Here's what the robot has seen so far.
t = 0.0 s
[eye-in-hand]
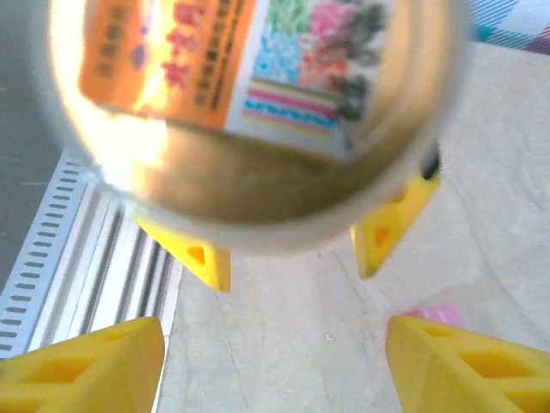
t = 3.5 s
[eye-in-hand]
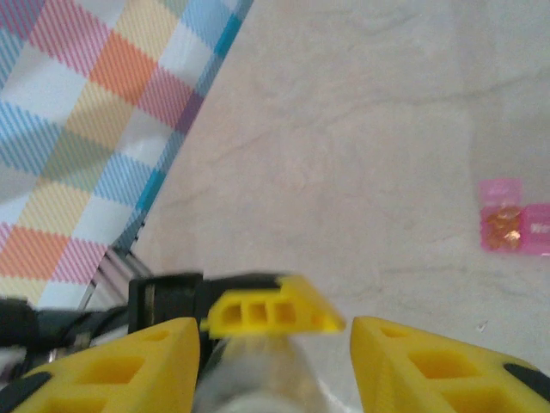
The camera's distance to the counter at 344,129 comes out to 417 mm.
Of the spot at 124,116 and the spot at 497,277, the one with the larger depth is the spot at 124,116.
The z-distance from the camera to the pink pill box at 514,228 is 268 mm.
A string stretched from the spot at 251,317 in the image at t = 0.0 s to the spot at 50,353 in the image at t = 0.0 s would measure 292 mm.
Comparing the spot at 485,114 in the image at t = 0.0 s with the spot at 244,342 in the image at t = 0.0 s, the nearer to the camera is the spot at 244,342 in the image at t = 0.0 s.
